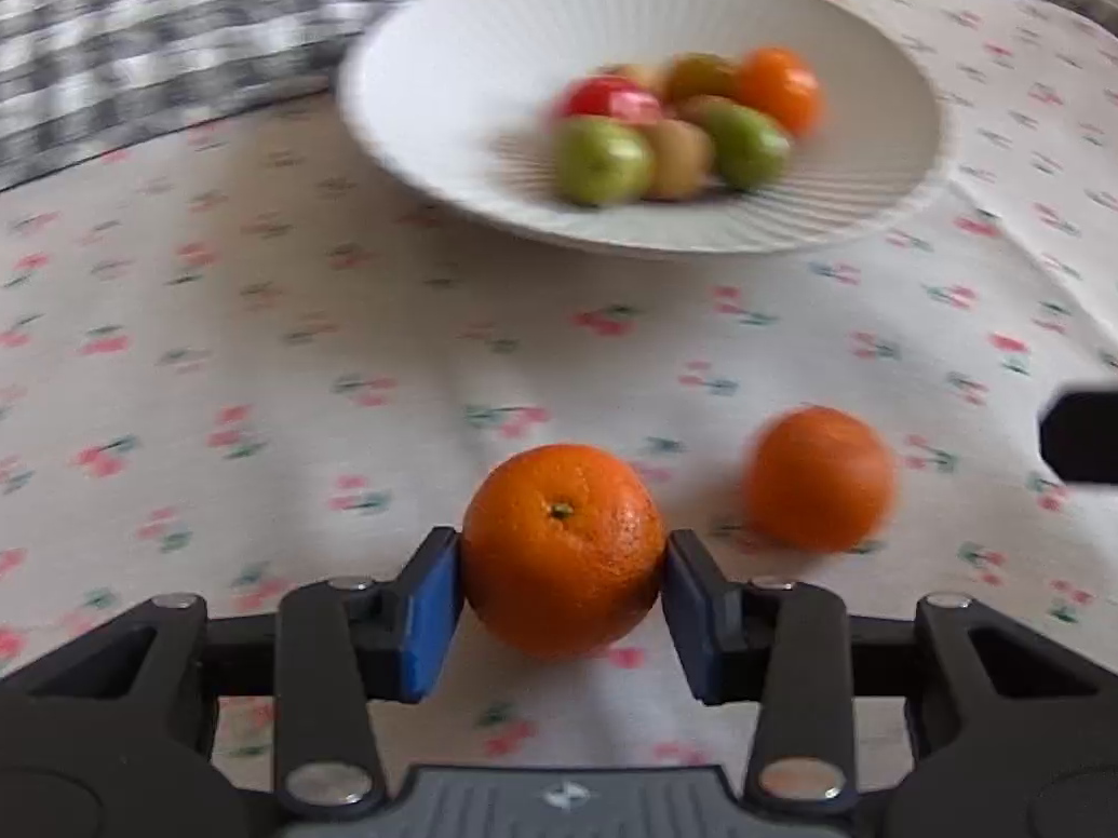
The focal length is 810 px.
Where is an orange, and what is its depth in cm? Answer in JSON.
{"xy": [560, 530], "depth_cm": 13.7}
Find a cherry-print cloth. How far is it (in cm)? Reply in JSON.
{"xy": [211, 360], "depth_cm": 22.8}
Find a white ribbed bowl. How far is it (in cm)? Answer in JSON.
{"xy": [452, 92], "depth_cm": 28.7}
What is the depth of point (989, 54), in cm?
36.1
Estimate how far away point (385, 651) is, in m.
0.097
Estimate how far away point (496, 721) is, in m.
0.159
